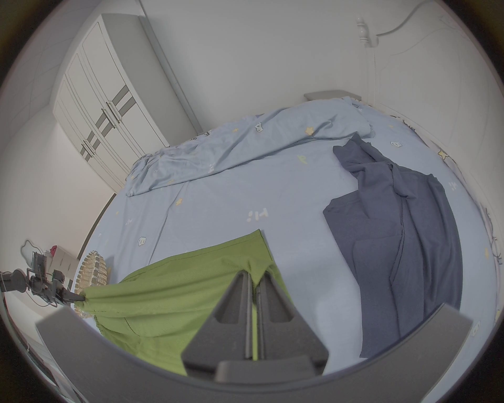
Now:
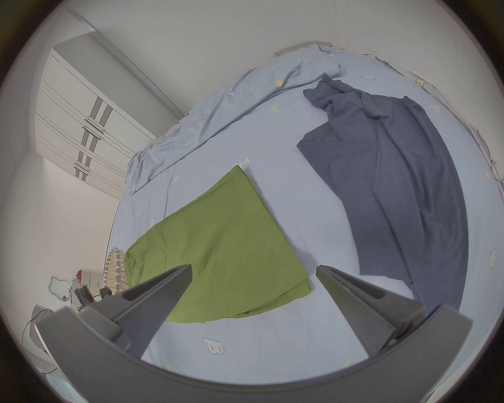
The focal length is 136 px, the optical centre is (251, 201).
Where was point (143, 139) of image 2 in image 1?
[156, 143]
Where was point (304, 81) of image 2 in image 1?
[335, 136]
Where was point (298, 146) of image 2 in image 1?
[323, 212]
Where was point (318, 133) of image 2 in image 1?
[346, 202]
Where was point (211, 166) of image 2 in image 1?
[222, 203]
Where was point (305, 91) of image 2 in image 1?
[335, 148]
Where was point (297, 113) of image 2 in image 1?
[325, 171]
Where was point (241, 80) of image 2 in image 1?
[271, 117]
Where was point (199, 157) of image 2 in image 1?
[210, 187]
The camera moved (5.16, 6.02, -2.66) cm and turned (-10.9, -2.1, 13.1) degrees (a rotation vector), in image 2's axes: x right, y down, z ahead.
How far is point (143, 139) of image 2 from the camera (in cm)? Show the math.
In image 1: (156, 143)
Lens distortion: too large to triangulate
Depth by eye ~ 96.1 cm
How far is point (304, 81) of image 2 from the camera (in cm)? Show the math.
In image 1: (335, 136)
Lens distortion: too large to triangulate
Depth by eye ~ 36.3 cm
